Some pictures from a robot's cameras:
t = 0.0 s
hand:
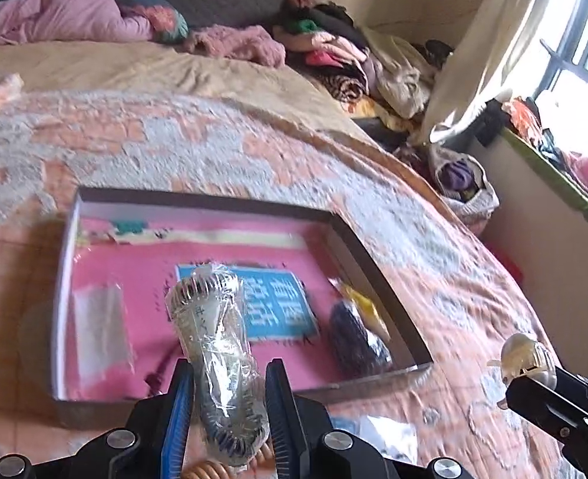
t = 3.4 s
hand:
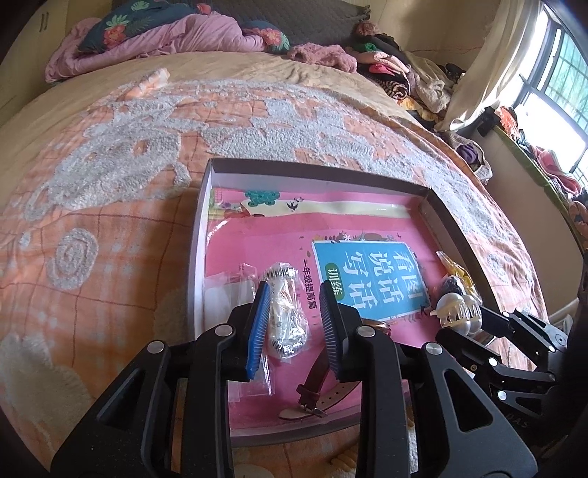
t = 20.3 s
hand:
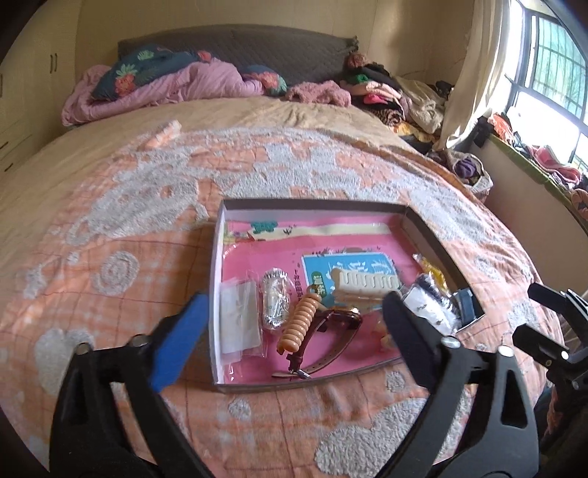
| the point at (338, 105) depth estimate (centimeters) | 124.7 |
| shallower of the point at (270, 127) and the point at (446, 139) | point at (270, 127) |
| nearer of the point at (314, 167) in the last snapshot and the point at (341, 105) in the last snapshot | point at (314, 167) in the last snapshot |
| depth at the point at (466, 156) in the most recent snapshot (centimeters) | 126.9 |
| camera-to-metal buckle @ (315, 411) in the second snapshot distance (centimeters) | 10.8 |
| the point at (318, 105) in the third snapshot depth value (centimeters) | 116.6 |
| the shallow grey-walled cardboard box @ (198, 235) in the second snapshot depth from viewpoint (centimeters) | 15.7 |
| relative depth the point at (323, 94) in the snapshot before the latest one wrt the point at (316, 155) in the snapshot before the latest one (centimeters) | 24.2 |
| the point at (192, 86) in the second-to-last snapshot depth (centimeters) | 42.5 |
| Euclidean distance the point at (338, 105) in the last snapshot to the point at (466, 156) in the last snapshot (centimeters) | 105.9 |
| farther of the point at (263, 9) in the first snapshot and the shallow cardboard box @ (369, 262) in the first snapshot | point at (263, 9) in the first snapshot |
